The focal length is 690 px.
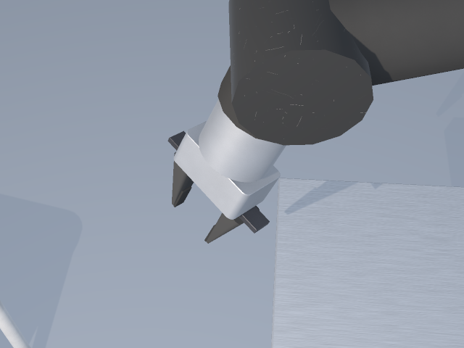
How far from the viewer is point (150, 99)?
6.446 ft

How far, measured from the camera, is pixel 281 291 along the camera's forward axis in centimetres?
81.4

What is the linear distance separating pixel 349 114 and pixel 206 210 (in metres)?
1.216

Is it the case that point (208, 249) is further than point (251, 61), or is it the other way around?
point (208, 249)

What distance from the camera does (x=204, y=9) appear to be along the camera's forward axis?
2194mm

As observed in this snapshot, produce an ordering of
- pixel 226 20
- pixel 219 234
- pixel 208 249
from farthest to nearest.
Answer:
pixel 226 20, pixel 208 249, pixel 219 234

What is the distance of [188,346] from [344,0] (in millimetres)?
1144

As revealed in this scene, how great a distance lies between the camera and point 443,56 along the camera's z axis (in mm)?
507

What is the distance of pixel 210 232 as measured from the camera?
0.705 m

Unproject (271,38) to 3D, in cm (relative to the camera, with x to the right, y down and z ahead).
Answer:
(2.9, -9.8, 49.7)

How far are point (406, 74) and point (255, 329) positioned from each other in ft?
3.624

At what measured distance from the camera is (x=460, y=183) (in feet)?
5.807

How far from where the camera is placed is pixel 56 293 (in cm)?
160.5

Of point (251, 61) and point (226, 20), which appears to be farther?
point (226, 20)

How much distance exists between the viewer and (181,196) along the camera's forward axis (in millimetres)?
717

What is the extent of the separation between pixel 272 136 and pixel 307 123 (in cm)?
3.1

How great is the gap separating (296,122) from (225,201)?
130 mm

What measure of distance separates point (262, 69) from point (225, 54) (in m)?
1.601

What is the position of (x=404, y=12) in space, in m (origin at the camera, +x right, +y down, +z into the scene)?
(0.125, -0.117, 0.498)

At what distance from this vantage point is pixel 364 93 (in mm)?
518

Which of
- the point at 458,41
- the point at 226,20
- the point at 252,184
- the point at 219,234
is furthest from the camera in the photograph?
the point at 226,20

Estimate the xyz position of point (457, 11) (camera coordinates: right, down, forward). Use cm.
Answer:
(16.0, -11.5, 48.9)
